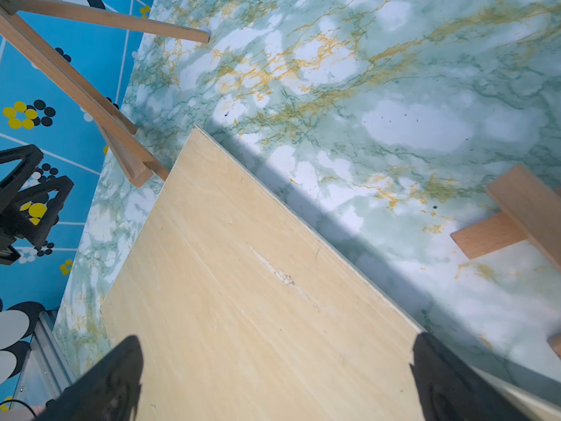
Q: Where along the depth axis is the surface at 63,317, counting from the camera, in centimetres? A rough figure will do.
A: 52
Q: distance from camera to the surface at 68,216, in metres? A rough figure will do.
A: 0.56
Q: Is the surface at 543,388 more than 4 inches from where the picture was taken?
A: Yes.
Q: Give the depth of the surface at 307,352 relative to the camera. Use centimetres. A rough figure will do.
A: 24
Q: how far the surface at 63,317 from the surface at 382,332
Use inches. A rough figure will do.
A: 23
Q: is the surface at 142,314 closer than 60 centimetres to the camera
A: Yes.
